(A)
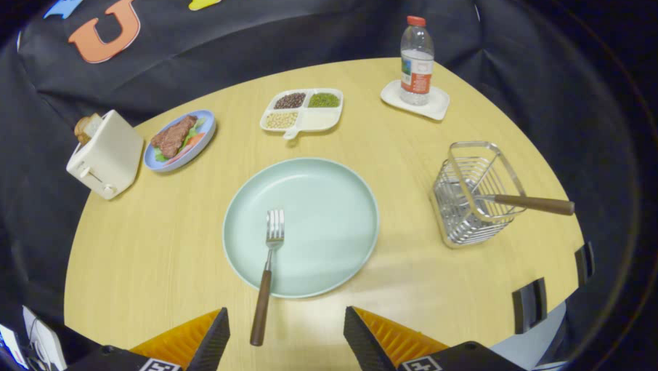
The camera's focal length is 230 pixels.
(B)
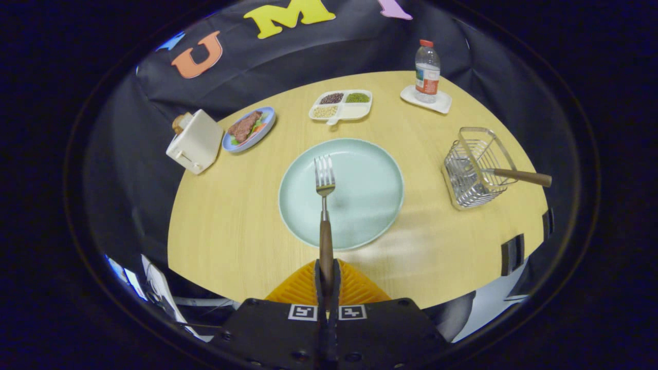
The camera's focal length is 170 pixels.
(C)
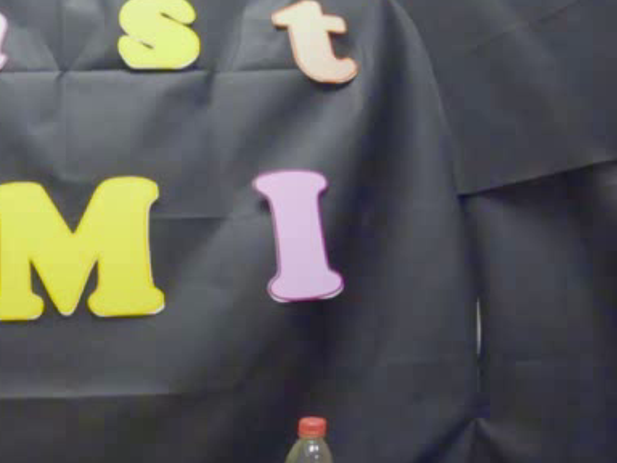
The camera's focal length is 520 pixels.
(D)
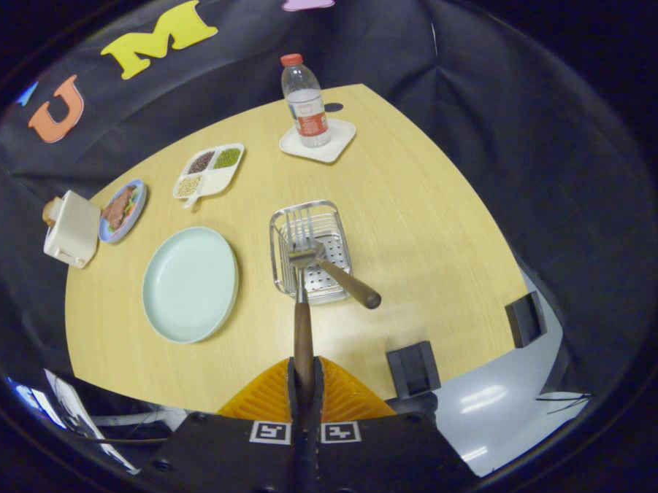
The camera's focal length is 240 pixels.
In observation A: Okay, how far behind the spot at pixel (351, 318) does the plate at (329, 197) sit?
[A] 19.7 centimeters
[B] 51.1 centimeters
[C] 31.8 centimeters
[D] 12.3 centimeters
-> A
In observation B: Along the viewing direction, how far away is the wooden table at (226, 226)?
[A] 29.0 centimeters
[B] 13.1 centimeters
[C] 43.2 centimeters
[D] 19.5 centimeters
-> A
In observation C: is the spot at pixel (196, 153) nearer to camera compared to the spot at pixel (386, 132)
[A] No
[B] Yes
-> B
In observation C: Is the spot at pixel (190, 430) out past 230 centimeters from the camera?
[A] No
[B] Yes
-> A
